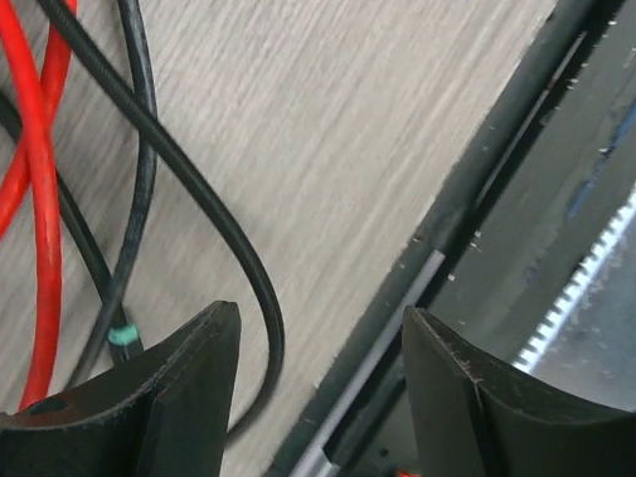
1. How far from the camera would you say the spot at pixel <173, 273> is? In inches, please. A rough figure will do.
8 in
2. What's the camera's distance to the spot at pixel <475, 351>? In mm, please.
104 mm
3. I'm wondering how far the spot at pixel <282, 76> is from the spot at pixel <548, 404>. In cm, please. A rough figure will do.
16 cm
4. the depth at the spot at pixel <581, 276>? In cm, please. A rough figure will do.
34 cm
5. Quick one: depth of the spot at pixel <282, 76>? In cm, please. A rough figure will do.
20 cm
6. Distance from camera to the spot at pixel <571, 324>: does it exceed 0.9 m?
no
